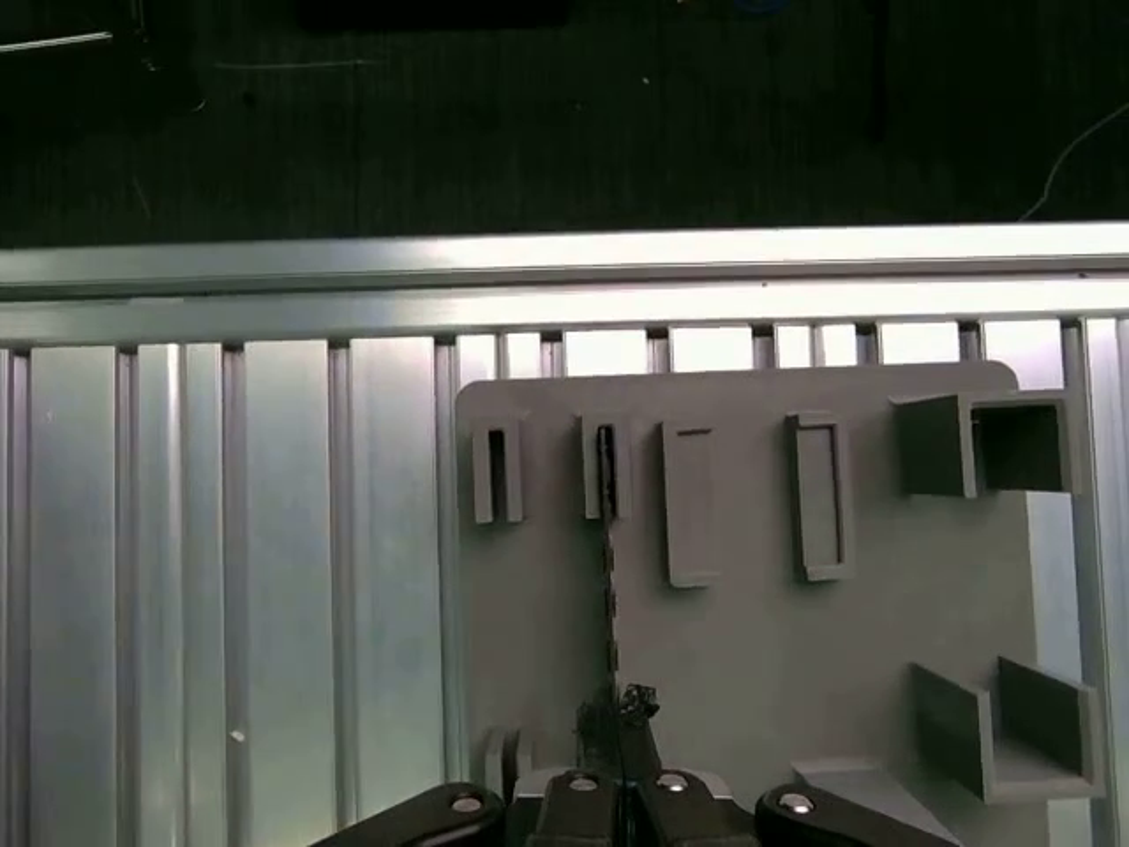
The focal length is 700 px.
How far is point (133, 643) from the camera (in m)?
0.252
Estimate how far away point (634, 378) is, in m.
0.253
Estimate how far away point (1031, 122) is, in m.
1.129
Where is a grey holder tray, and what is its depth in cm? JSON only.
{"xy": [789, 586], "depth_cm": 25.1}
